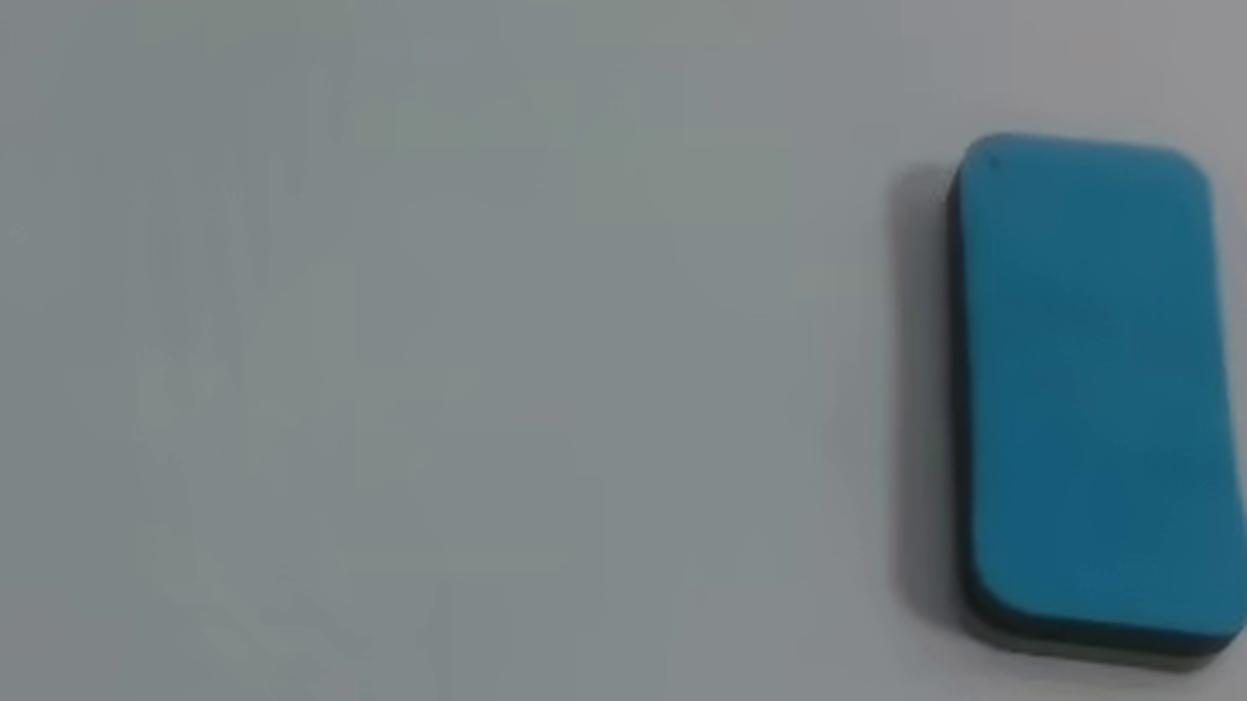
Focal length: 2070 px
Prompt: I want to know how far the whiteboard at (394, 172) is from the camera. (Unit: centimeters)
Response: Depth: 46.0 centimeters.

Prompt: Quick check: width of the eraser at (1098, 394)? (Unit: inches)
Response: Close to 2.1 inches.

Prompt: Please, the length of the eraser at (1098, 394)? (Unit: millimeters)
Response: I'd put the eraser at (1098, 394) at 109 millimeters.

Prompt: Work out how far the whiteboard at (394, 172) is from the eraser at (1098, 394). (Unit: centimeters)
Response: Estimated: 15.3 centimeters.

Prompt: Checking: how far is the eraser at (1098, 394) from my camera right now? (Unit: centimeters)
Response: The depth is 41.1 centimeters.

